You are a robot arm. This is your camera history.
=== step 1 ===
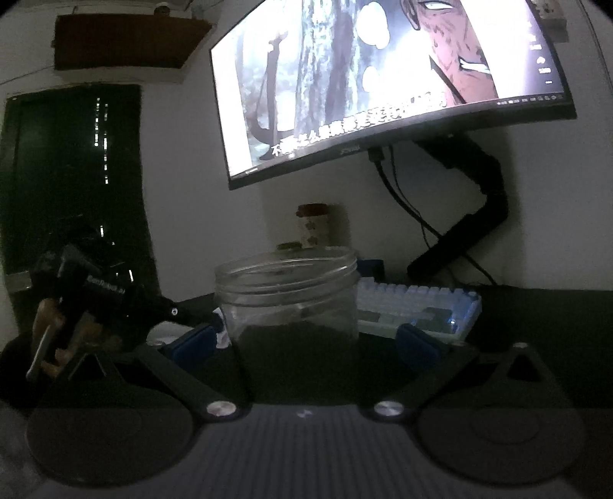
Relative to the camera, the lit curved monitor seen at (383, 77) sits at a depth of 29.6 centimeters.
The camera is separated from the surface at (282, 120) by 42.9 centimeters.
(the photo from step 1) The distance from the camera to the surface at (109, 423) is 4.4 centimeters.
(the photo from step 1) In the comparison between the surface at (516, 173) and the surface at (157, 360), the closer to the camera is the surface at (157, 360).
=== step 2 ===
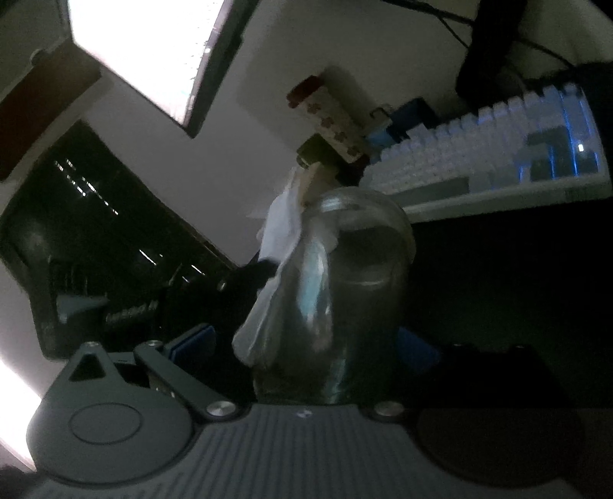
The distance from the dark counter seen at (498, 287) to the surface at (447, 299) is 3.7 centimeters.
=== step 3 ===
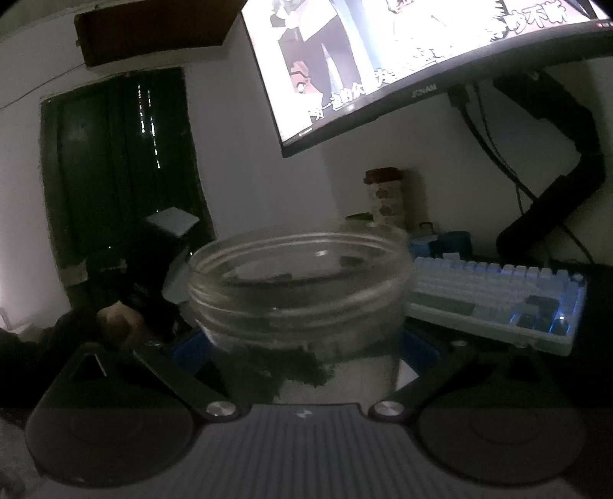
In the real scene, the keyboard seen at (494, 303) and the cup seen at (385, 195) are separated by 37.4 centimeters, point to point.
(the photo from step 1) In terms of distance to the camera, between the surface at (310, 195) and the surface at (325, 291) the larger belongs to the surface at (310, 195).
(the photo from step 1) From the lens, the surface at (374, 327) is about 37.0 centimeters away.
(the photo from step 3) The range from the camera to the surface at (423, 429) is 4.7 centimeters.
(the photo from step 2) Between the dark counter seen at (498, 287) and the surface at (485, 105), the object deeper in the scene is the surface at (485, 105).
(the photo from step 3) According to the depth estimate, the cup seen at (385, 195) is 58.2 centimeters from the camera.
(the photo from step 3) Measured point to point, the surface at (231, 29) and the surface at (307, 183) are 102.6 centimeters apart.
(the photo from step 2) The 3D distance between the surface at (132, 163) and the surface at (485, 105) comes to 140.5 centimeters.
